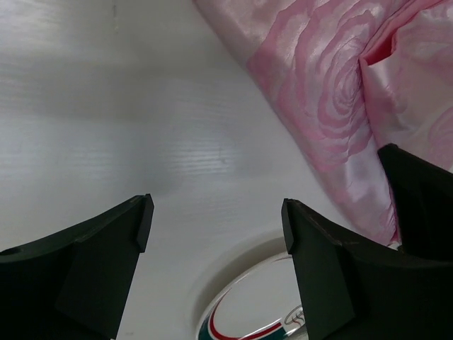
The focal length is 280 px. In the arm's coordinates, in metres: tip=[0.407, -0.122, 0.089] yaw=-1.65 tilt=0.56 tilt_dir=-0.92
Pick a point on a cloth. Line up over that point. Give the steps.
Cloth: at (354, 74)
Spot straight below the gripper: (180, 155)
Gap right in the image ≈ 0.133 m
Gap up in the image ≈ 0.051 m
Image right, in the arm's axes = (cos(yaw), sin(yaw)) = (cos(-1.65), sin(-1.65)) = (-0.079, -0.997)
Image up, in the arm's axes = (-sin(yaw), cos(yaw)) = (0.997, -0.079)
Move = gap right * image right + gap up * image up = 0.133 * (-0.079, -0.997) + 0.051 * (0.997, -0.079) = (0.040, -0.137) m
Goal = tip + move = (0.407, -0.122) + (0.040, -0.137) = (0.447, -0.259) m
Distance to move = sqrt(0.040^2 + (-0.137)^2) = 0.143 m
Already lined up (within 0.02 m)? 0.143 >= 0.02, so no
